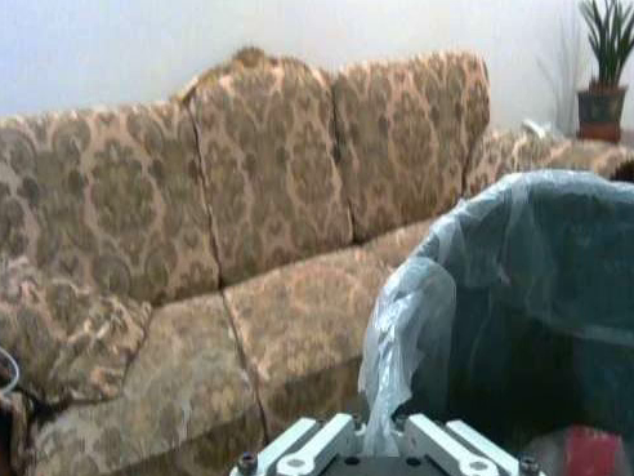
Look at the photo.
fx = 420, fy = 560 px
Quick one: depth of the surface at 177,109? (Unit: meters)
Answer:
1.54 m
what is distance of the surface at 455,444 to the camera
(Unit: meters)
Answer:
0.14 m
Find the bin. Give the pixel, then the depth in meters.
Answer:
579,330, 0.26 m
